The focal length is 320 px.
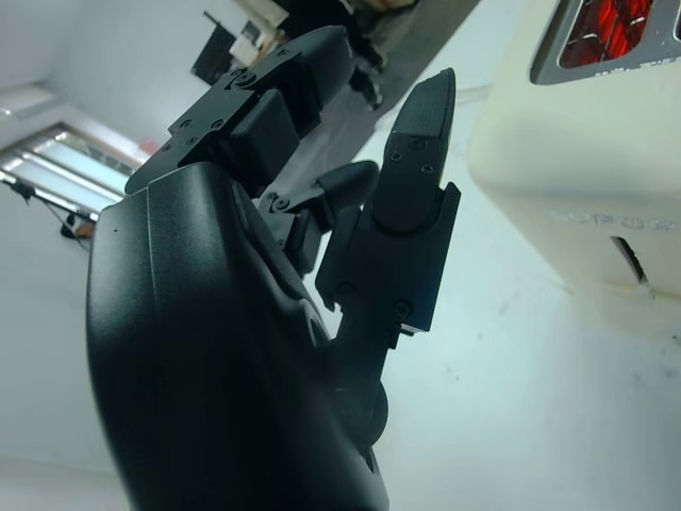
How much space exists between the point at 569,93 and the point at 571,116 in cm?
1.2

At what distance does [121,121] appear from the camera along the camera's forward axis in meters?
3.452

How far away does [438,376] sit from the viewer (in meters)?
0.266

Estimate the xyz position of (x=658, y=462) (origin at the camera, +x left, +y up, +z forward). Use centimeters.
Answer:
(-17.2, -11.3, 15.7)

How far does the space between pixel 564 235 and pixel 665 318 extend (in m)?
0.066

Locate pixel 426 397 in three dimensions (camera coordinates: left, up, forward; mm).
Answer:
(-79, -127, 266)

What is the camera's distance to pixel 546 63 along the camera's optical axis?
0.136 meters

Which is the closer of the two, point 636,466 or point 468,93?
point 636,466

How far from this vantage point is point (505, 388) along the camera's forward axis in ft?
0.744

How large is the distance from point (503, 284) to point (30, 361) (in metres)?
2.114

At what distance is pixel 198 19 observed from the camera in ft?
9.381

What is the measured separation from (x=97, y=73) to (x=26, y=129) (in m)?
0.865

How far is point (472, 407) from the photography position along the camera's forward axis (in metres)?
0.237

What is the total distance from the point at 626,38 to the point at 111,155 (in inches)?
173.21

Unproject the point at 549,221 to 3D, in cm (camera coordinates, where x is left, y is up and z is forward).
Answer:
(-8.8, 1.0, 12.8)

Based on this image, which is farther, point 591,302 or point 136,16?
point 136,16

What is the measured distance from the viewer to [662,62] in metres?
0.097

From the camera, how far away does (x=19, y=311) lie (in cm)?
165.3

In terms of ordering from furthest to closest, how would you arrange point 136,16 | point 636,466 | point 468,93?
point 136,16 > point 468,93 > point 636,466

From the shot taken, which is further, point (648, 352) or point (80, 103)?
point (80, 103)

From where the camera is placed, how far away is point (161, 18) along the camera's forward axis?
2876mm

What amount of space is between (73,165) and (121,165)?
0.460 m

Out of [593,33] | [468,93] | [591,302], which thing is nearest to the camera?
[593,33]
